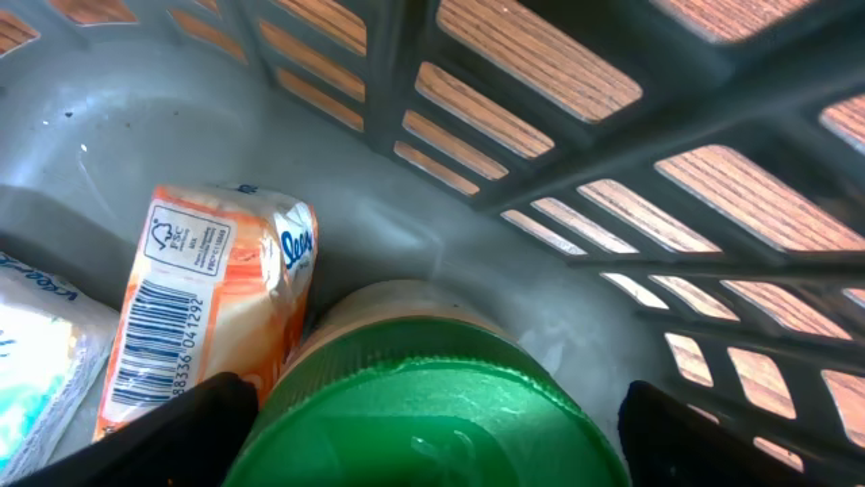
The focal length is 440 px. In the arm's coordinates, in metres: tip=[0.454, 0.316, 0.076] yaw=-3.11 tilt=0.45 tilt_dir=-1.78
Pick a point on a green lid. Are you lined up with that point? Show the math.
Green lid: pixel (404, 440)
Spot straight below the gripper: (430, 400)
Gap right in the image ≈ -0.007 m
Gap up in the image ≈ 0.007 m, ignoring height (the point only appears below the landing spot because of the viewpoint)
Image right, in the arm's axes = (cos(yaw), sin(yaw)) = (cos(-3.11), sin(-3.11)) = (-1.000, -0.032)
Image up, in the arm's axes = (-sin(yaw), cos(yaw)) = (0.032, -1.000)
Move = gap right × image right + gap up × image up = -0.007 × (-1.000, -0.032) + 0.007 × (0.032, -1.000) = (0.007, -0.007) m
Target = tip + move = (0.454, 0.316) + (0.007, -0.007) = (0.461, 0.309) m
Length of the move = √(0.007² + (-0.007)²) = 0.010 m
Lined up (within 0.02 m)? 0.010 < 0.02, so yes
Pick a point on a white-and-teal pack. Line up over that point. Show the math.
White-and-teal pack: pixel (33, 365)
Spot straight below the gripper: (430, 400)
Gap right in the image ≈ -0.097 m
Gap up in the image ≈ 0.001 m
Image right, in the arm's axes = (cos(yaw), sin(yaw)) = (cos(-3.11), sin(-3.11)) = (-1.000, -0.032)
Image up, in the arm's axes = (-sin(yaw), cos(yaw)) = (0.032, -1.000)
Move = gap right × image right + gap up × image up = -0.097 × (-1.000, -0.032) + 0.001 × (0.032, -1.000) = (0.097, 0.002) m
Target = tip + move = (0.454, 0.316) + (0.097, 0.002) = (0.551, 0.318) m
Length of the move = √(0.097² + 0.002²) = 0.097 m
Lined up to begin with (within 0.02 m)? 0.097 ≥ 0.02, so no
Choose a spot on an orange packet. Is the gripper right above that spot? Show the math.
Orange packet: pixel (203, 311)
Spot straight below the gripper: (430, 400)
Gap right in the image ≈ -0.046 m
Gap up in the image ≈ 0.019 m
Image right, in the arm's axes = (cos(yaw), sin(yaw)) = (cos(-3.11), sin(-3.11)) = (-1.000, -0.032)
Image up, in the arm's axes = (-sin(yaw), cos(yaw)) = (0.032, -1.000)
Move = gap right × image right + gap up × image up = -0.046 × (-1.000, -0.032) + 0.019 × (0.032, -1.000) = (0.047, -0.018) m
Target = tip + move = (0.454, 0.316) + (0.047, -0.018) = (0.501, 0.298) m
Length of the move = √(0.047² + (-0.018)²) = 0.050 m
Lined up (within 0.02 m)? 0.050 ≥ 0.02, so no
